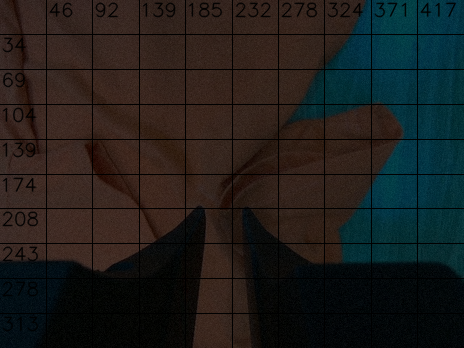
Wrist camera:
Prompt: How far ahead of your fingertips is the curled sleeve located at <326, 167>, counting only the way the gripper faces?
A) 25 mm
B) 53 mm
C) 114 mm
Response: A

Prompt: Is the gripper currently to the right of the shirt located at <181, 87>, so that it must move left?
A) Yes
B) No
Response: A

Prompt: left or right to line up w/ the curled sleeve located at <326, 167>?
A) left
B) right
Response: B

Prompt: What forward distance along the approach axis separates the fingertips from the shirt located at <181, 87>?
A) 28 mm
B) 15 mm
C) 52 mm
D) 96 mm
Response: D

